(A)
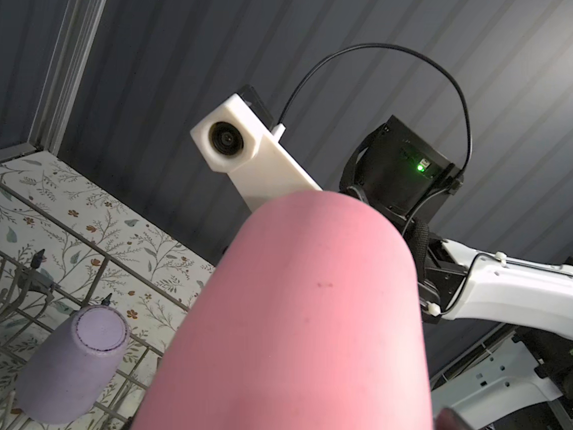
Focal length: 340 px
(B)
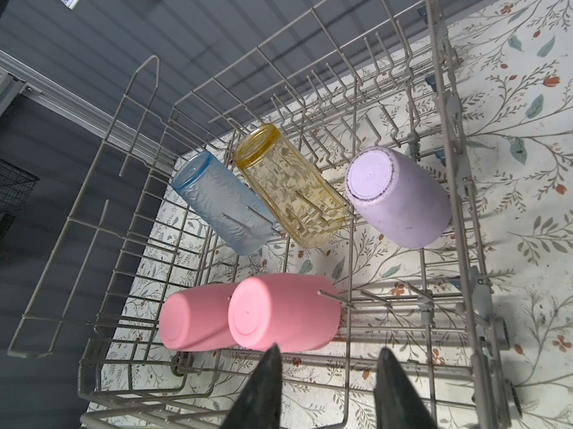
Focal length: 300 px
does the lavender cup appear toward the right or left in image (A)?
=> Left.
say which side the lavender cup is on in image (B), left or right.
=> Right.
